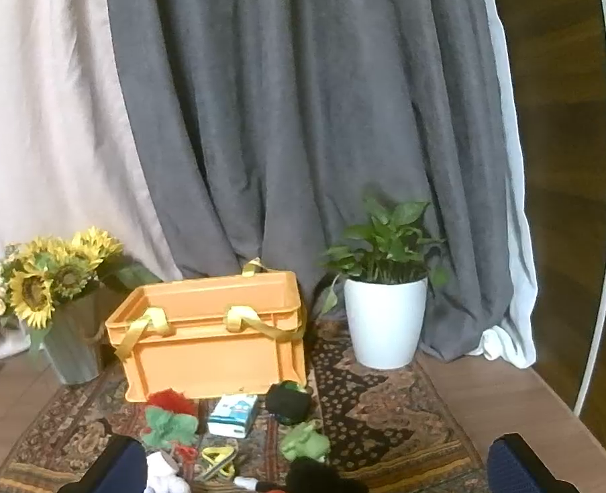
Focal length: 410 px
more distant of point (x=306, y=187) / point (x=436, y=484)	point (x=306, y=187)
depth of point (x=481, y=150) (cm)	58.8
more distant: point (x=513, y=399) or point (x=525, y=275)	point (x=525, y=275)
point (x=358, y=443) distance to camera (cm)	47.6
point (x=306, y=187) to point (x=525, y=275) dist (cm)	40.6
line length point (x=513, y=399) to point (x=89, y=457) (cm)	62.4
est. distance point (x=358, y=443) to point (x=481, y=150) (cm)	46.5
